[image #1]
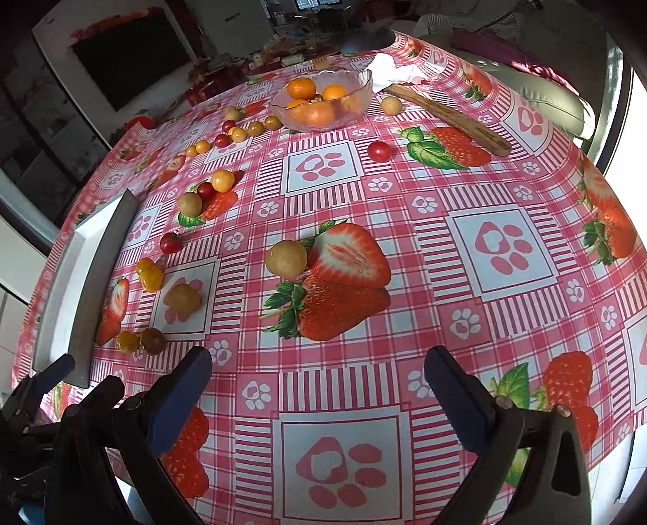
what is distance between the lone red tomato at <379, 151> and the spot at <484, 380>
19 centimetres

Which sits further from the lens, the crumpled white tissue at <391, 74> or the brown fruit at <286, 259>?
the crumpled white tissue

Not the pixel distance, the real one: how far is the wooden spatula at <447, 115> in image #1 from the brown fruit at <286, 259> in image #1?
24 centimetres

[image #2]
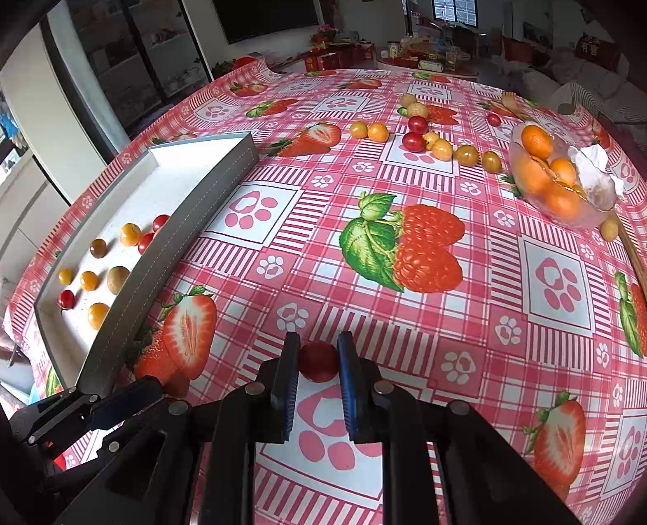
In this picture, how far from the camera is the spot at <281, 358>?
9 centimetres

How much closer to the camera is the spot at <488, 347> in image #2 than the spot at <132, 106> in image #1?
157 centimetres

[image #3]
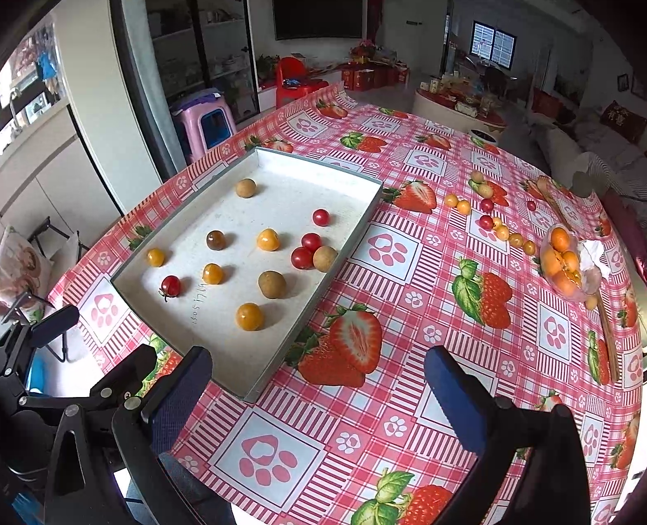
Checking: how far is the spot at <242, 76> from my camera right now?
152 centimetres

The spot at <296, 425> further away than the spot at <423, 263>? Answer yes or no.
no

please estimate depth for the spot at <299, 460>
15 centimetres

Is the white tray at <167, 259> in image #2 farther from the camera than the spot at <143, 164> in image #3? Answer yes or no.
no

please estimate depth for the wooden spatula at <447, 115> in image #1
22 centimetres

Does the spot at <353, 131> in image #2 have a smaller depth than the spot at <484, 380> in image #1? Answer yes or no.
no

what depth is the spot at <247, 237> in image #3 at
28 centimetres

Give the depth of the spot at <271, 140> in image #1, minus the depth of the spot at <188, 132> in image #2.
-7 centimetres

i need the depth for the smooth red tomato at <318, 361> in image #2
11 centimetres

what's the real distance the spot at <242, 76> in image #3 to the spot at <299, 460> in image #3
221 centimetres

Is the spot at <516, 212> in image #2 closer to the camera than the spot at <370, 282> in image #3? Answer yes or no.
yes

